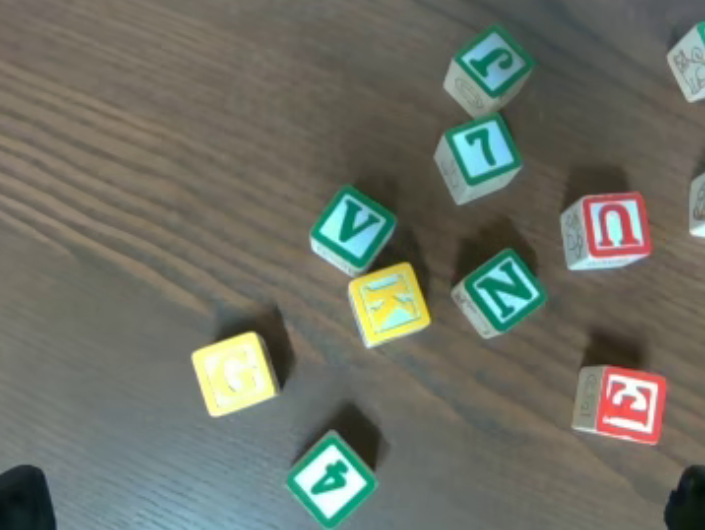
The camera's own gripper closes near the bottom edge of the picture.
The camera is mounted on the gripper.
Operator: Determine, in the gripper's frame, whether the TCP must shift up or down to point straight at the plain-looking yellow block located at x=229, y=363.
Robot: Down.
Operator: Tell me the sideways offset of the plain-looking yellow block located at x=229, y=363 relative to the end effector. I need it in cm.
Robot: 5.5 centimeters to the left.
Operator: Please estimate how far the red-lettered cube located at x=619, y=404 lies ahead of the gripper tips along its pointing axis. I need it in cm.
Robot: Approximately 15.9 centimeters.
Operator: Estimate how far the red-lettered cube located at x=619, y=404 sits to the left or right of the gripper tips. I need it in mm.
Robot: 118 millimeters to the right.
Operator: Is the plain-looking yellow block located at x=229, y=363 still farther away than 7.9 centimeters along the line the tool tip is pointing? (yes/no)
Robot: Yes.
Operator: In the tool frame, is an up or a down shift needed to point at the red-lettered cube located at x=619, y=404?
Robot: Down.
